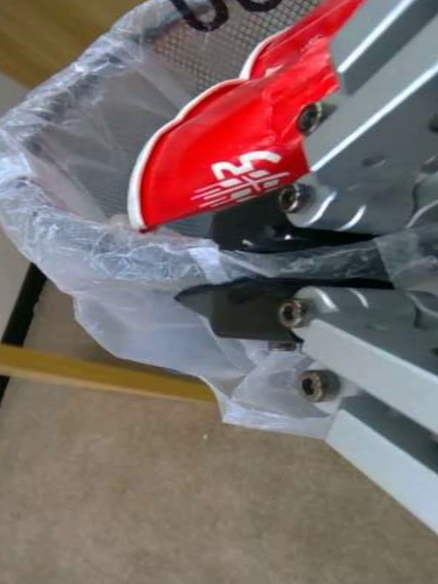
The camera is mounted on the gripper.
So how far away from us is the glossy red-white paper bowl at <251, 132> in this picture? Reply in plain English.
About 5.5 in from the camera.

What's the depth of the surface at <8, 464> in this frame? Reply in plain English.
33.8 in from the camera.

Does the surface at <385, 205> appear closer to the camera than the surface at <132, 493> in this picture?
yep

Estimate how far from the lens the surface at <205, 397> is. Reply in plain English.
It's roughly 21.2 in from the lens.

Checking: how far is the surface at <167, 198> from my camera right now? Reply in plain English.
I'd say 6.1 in.

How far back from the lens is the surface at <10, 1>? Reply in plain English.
About 26.6 in from the camera.

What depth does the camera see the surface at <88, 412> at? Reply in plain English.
Estimated at 30.4 in.

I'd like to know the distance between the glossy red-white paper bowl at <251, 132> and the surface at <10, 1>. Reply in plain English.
Straight line: 30.0 in.

